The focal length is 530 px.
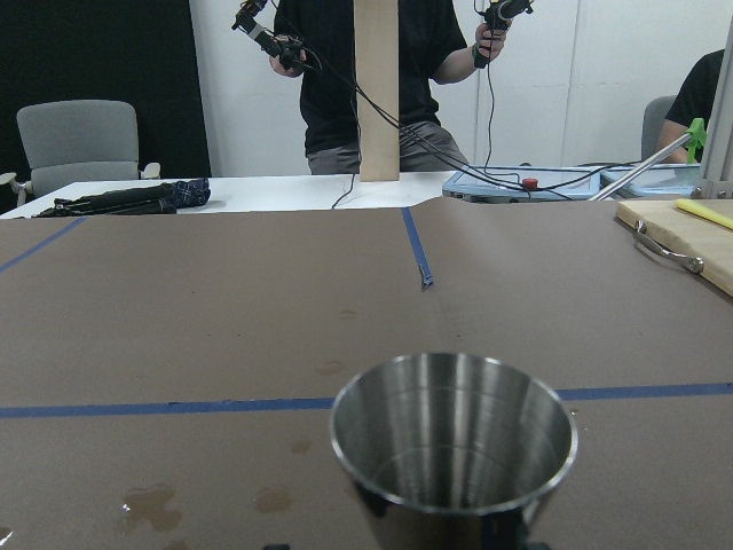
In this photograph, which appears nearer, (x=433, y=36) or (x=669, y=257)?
(x=669, y=257)

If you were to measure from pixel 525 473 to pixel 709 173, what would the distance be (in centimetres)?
65.8

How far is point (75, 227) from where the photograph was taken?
64.0 cm

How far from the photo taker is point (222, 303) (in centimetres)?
43.2

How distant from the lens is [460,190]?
3.482 feet

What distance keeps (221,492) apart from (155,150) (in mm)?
2327

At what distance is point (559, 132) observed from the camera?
2525 mm

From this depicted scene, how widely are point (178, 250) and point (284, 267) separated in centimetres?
13.3

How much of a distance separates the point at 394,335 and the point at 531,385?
25.7 centimetres

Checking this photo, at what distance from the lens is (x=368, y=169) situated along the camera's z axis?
4.111ft

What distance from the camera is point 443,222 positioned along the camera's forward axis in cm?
61.3

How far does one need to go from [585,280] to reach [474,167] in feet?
2.666

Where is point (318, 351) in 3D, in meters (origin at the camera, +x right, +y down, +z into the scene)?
(-0.032, 0.049, 0.359)

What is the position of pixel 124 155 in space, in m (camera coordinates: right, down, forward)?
(-1.024, -0.518, 2.244)

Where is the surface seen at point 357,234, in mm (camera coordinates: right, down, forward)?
(-10, -48, 585)

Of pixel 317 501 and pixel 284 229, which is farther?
pixel 284 229

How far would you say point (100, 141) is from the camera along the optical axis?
7.242 ft

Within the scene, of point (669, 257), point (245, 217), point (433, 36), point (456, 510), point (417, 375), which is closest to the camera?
point (456, 510)

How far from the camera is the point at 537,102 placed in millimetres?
2467

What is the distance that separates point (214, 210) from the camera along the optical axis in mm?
1075

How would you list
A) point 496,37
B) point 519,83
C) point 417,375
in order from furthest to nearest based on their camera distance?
point 519,83 → point 496,37 → point 417,375

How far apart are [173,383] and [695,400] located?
0.305 metres

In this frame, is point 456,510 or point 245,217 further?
point 245,217
